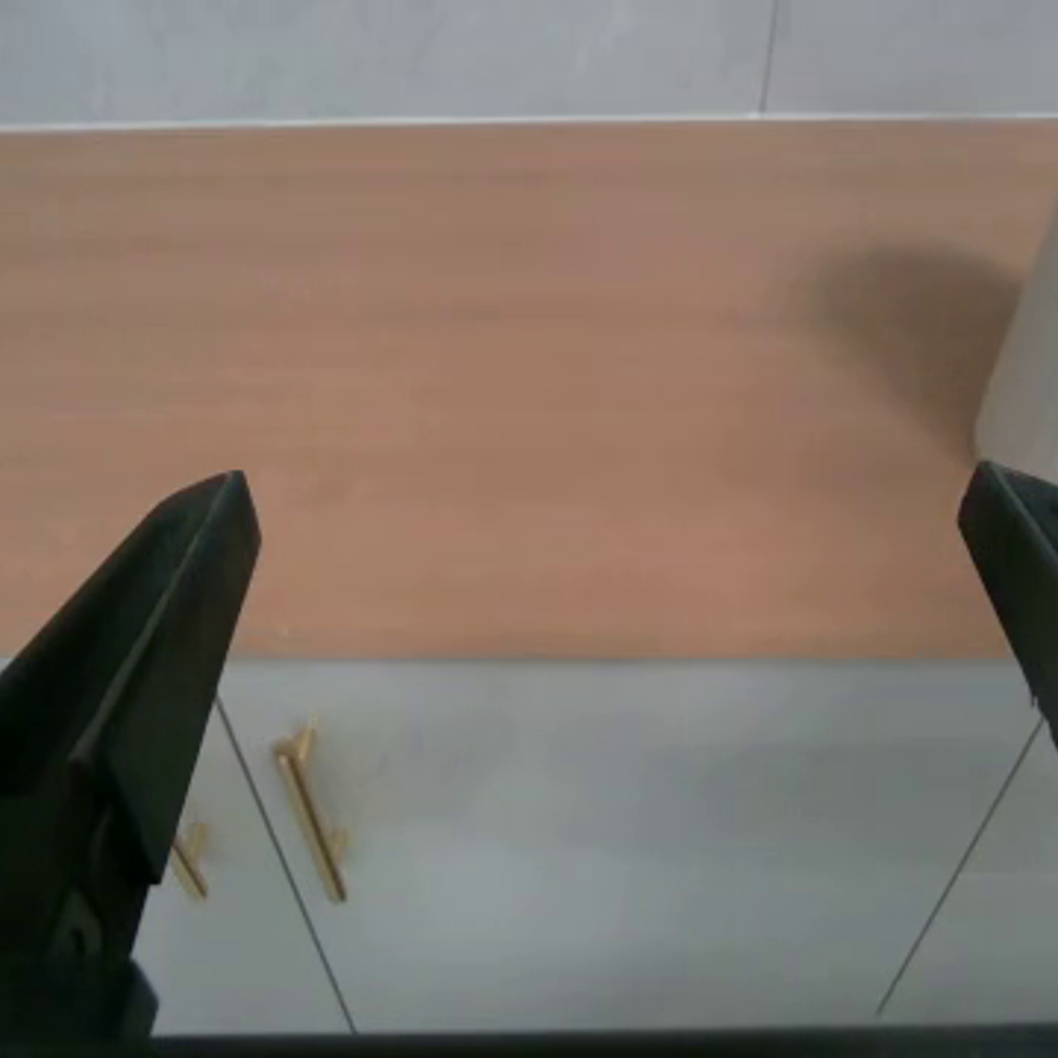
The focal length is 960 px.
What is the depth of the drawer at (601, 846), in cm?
55.7
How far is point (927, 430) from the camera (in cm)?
50.3
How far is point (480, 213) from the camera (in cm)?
71.6
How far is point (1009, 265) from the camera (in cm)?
64.0
